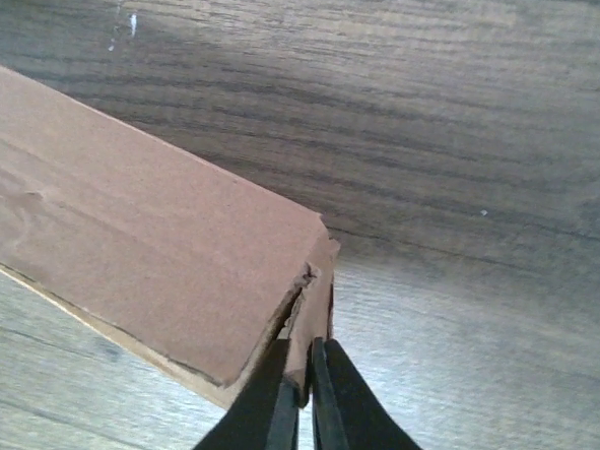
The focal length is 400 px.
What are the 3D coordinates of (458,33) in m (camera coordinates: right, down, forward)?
(0.075, -0.090, 0.184)

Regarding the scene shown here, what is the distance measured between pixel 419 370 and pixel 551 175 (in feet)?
0.355

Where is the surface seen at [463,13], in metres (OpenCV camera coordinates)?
(0.077, -0.099, 0.184)

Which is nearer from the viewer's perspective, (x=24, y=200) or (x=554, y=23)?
(x=24, y=200)

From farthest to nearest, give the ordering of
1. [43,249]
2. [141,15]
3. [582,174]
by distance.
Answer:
[141,15]
[582,174]
[43,249]

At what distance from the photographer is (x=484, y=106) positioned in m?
0.182

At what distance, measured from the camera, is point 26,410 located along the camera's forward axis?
0.722ft

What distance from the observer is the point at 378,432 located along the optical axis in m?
0.055

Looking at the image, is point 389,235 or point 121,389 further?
point 121,389

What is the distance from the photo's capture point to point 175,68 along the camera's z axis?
0.206 m

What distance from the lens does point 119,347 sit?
21.1cm

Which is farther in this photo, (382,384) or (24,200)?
(382,384)

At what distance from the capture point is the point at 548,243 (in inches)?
7.02

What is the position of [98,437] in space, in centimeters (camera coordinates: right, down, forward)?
(-10.9, 11.5, 21.3)

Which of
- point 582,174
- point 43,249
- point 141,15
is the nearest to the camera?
point 43,249

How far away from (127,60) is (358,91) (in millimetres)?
125

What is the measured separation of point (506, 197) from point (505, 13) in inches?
3.35

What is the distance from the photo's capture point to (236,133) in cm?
20.1

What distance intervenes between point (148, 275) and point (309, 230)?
4.0cm

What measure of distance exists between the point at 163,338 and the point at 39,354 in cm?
18.6

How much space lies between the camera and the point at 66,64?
215mm

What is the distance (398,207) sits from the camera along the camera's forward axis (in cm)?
18.9

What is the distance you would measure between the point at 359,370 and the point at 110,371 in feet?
0.436
